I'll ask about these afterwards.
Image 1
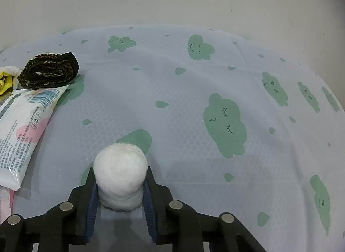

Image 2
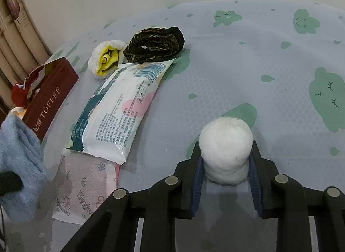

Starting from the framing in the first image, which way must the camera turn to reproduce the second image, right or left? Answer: left
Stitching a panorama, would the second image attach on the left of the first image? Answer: yes
